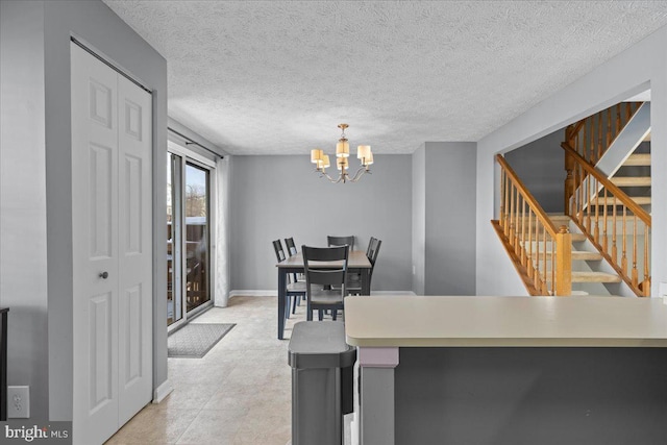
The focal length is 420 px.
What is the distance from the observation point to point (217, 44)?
98.6 inches

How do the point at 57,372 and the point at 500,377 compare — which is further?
the point at 57,372

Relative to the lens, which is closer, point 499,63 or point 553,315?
point 553,315

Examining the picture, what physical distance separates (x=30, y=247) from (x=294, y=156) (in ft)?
16.5

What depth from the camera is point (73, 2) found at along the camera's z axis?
185 cm

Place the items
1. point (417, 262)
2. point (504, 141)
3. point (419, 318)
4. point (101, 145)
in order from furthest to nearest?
point (417, 262) → point (504, 141) → point (101, 145) → point (419, 318)

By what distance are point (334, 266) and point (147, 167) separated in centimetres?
222

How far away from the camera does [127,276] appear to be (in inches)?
92.6

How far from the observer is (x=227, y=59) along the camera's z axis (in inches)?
108

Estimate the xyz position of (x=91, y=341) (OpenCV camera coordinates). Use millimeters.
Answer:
(-1170, 573, 2023)

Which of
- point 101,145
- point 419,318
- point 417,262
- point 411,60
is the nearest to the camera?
point 419,318

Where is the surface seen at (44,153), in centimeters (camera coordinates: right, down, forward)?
(-115, -27, 167)

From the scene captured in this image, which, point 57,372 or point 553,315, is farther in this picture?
point 57,372

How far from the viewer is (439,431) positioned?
4.93 ft

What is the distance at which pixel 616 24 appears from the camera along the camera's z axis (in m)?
2.24

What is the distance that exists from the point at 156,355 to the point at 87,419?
2.26 ft

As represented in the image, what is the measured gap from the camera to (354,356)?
150cm

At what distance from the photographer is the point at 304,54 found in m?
2.67

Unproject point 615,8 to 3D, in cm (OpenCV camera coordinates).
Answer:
(140, -106, 208)

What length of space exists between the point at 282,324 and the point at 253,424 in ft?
5.52

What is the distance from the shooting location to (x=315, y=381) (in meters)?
1.47

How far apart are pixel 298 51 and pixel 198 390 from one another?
2362mm

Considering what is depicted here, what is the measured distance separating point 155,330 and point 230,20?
1.90 metres
